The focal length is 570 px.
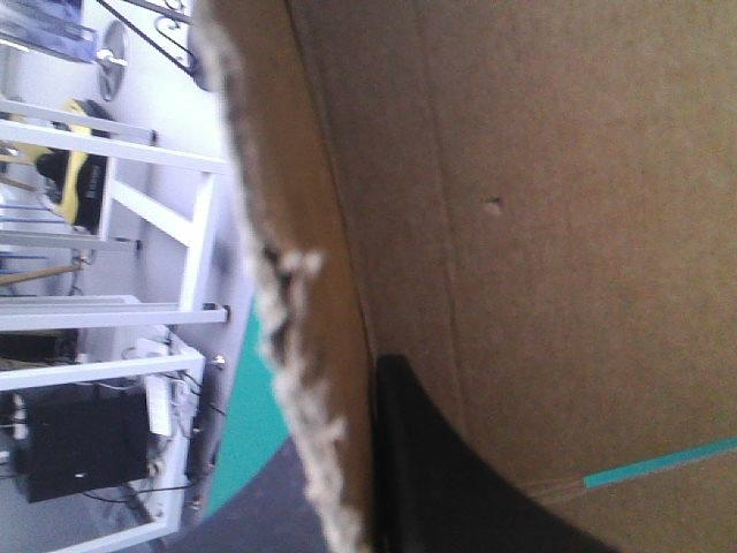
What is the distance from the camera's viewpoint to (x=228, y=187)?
7.717 ft

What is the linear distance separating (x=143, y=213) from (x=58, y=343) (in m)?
1.183

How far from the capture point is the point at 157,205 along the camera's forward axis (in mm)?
2546

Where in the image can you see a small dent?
(494, 207)

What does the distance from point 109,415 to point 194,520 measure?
2.091 feet

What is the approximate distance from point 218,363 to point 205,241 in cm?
53.7

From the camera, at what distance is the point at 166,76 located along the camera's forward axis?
2.814 metres

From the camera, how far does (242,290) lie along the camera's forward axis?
2279 millimetres

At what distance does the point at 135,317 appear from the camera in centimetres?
209.9

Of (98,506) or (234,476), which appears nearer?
(234,476)

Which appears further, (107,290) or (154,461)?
(107,290)

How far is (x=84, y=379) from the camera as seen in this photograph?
6.477 feet

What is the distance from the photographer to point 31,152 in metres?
3.260

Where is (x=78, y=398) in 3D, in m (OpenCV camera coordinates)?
(-1.053, 0.556, 2.120)

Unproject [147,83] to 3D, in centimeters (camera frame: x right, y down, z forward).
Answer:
(-112.2, -85.2, 297.3)

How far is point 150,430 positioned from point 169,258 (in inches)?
31.27

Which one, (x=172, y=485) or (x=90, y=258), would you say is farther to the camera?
(x=90, y=258)

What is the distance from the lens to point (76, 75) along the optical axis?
144.70 inches
